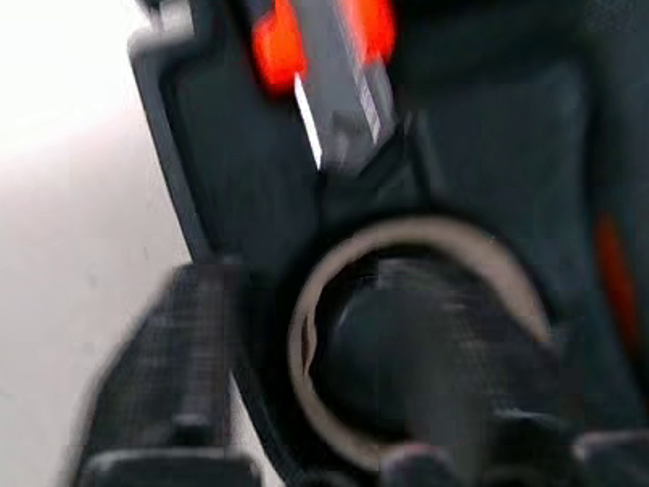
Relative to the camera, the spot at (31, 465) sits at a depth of 13.0 centimetres.
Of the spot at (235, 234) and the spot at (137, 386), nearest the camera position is the spot at (137, 386).
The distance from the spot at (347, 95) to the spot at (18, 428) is 9.7 centimetres.
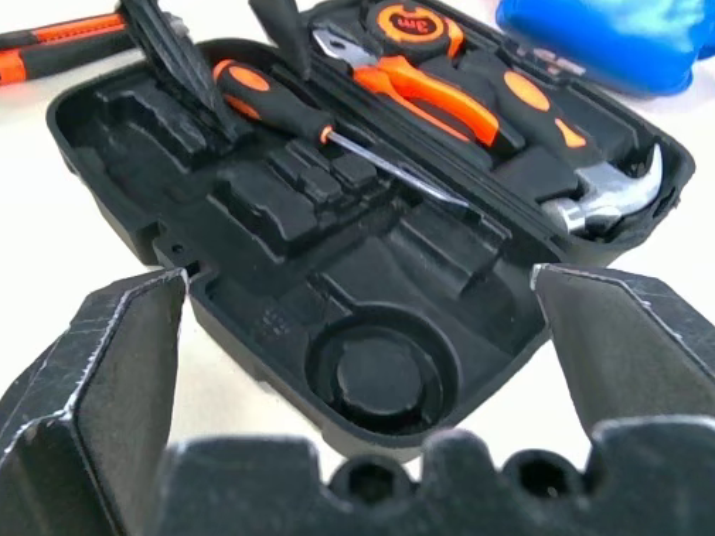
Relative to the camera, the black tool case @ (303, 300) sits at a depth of 22.5 centimetres.
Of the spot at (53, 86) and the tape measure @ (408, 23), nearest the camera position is the spot at (53, 86).
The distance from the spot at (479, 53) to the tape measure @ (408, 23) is 4.8 centimetres.
